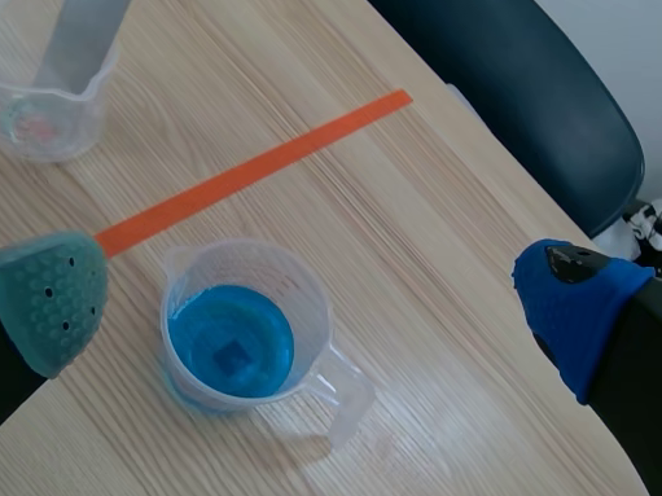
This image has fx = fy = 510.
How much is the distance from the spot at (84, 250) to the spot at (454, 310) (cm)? 37.5 cm
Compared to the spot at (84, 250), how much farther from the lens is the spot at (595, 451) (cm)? 32.4 cm
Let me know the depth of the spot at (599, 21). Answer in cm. 127.7 cm
